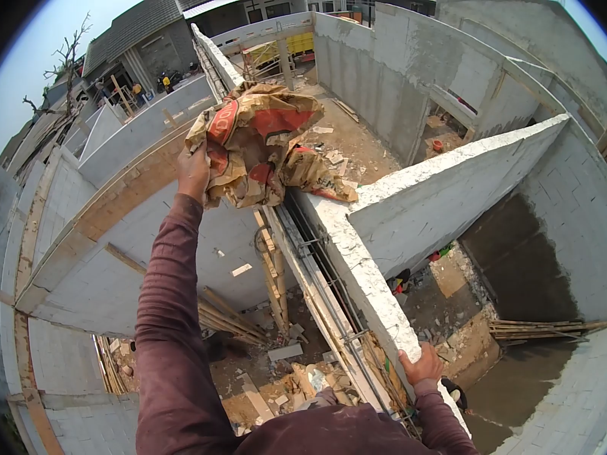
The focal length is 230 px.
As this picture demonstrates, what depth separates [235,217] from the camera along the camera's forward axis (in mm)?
1960

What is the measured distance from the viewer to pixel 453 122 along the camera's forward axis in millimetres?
7348

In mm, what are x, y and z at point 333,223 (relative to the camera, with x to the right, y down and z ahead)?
(90, -13, 688)

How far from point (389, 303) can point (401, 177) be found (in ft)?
1.39

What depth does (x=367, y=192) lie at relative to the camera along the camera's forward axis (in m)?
0.73

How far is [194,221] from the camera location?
0.37 metres

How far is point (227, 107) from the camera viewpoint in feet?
1.38

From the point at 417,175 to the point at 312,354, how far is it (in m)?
4.20

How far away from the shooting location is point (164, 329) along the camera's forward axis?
0.27 meters

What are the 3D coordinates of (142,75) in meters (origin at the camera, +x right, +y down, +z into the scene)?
(-8.174, -7.880, 7.780)

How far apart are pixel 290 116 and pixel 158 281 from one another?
18.83 inches

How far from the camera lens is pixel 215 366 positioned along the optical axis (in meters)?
4.12

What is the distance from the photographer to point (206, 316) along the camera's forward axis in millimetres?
2690

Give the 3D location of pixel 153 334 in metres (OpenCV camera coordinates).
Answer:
(-0.211, 0.142, 0.250)

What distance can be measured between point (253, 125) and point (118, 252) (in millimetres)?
1647

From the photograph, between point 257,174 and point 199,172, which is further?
point 257,174

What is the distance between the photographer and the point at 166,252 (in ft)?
1.04

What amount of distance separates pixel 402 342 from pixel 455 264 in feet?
16.91

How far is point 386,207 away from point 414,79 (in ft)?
16.75
